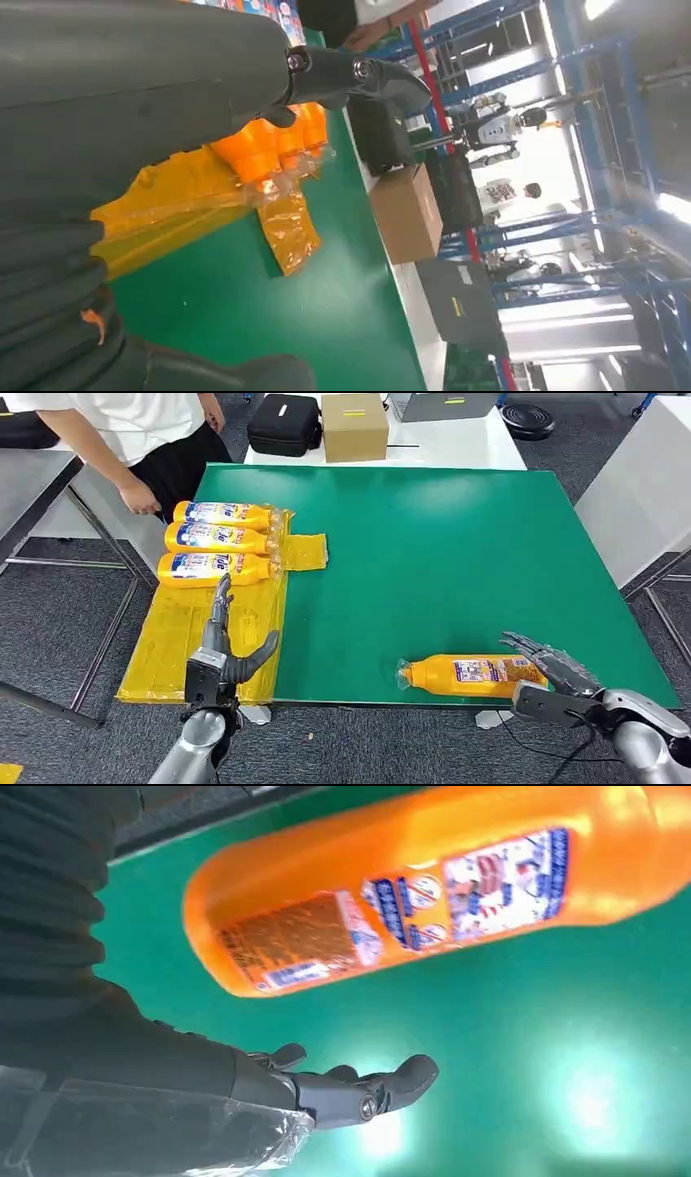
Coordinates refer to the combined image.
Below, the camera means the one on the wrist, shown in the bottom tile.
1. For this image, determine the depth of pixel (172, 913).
~25.8 cm
